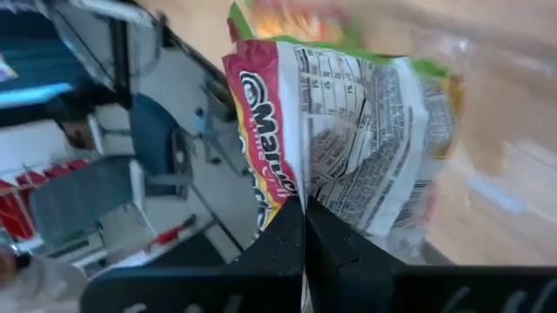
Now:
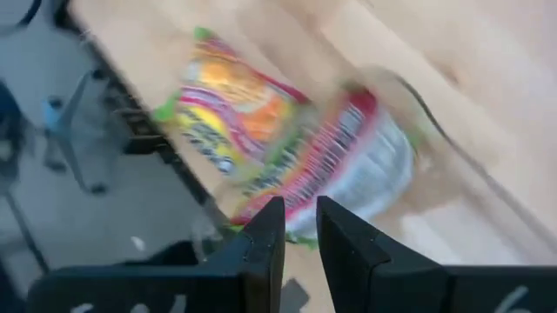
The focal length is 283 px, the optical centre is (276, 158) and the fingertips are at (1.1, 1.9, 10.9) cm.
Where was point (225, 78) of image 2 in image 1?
[278, 26]
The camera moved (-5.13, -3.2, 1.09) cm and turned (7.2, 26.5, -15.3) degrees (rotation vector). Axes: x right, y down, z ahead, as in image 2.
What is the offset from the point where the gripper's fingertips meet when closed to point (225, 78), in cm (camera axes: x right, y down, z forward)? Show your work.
In image 1: (278, 26)
Lens distortion: small
Corrected for the turn = (278, 26) rotated by (-7.2, -26.5, 15.3) degrees = (176, 46)
Parallax in x = 176 − 225 = -49 px
Pixels from centre = 176 − 276 = -100 px
Depth = (focal length × move right − pixels from centre × move ahead) / parallax = (283 × (-5.13) − (-100) × 1.09) / (-49) = (-1451.79 − (-109)) / (-49) = -1342.79 / (-49) = 27.4 cm
Right of the camera = (x − centre x) × depth / focal length = (225 − 276) × 27.4 / 283 = -4.9 cm
Down from the camera = (y − centre y) × depth / focal length = (78 − 158) × 27.4 / 283 = -7.7 cm
From the fingertips = (right, down, depth) − fingertips = (-4.9, -7.7, 27.4) − (1.1, 1.9, 10.9) = (-6.0, -9.6, 16.5) cm
Between the fingers? no
